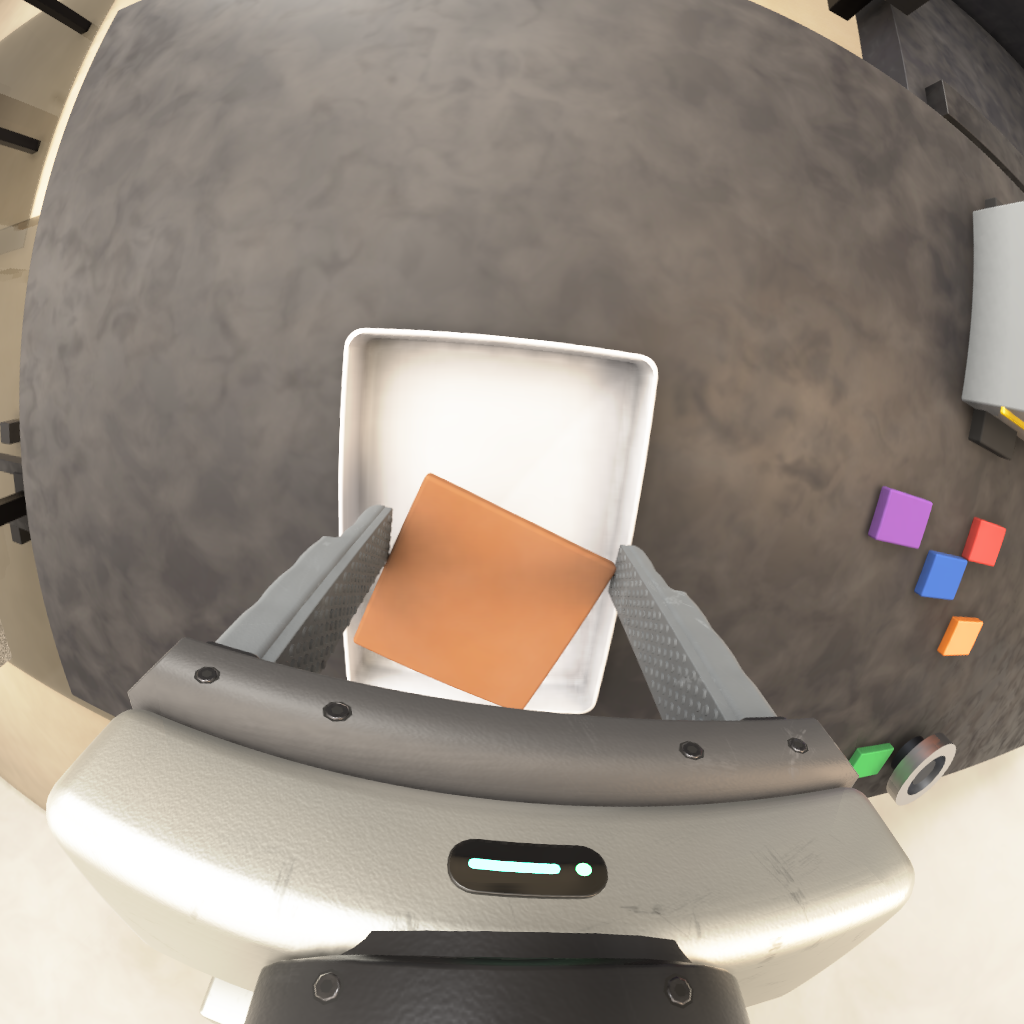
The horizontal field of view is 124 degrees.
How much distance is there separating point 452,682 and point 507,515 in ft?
0.292

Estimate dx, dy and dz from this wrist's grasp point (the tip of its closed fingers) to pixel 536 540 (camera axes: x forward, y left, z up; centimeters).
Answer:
(-1.0, -1.4, 0.5)

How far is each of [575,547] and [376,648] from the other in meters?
0.105

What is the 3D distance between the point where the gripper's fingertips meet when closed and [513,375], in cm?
10.5

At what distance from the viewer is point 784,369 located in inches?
10.07

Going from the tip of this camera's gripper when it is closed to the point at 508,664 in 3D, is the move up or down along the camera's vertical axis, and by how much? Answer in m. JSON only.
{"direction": "down", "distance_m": 0.055}

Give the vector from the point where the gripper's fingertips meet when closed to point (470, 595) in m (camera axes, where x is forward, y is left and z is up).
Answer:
(-0.003, 0.015, -0.019)

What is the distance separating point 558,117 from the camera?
21.1 centimetres

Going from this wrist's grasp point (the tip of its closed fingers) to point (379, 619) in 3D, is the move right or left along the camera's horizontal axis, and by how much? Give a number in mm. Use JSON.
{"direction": "left", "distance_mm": 57}

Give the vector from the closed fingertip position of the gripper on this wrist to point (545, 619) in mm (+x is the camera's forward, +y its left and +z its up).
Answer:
(1, -19, -31)

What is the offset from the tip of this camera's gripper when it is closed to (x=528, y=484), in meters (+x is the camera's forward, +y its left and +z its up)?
(0.066, -0.013, 0.033)

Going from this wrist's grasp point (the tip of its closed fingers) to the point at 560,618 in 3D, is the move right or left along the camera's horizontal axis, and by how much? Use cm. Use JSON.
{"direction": "right", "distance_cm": 2.6}

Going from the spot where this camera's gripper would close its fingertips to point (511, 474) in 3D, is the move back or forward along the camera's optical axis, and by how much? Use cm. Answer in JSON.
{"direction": "forward", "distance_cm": 6.4}

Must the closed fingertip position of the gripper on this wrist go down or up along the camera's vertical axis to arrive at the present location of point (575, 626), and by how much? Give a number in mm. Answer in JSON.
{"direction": "down", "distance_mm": 35}

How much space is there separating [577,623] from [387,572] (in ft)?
0.289

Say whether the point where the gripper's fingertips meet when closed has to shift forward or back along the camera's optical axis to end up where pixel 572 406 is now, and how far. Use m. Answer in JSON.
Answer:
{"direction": "forward", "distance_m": 0.053}

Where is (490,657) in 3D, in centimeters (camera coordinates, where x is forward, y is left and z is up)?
(21.4, 1.0, -6.8)

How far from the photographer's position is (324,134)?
8.27 inches

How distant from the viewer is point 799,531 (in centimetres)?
28.7

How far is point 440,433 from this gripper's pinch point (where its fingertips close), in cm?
9.2
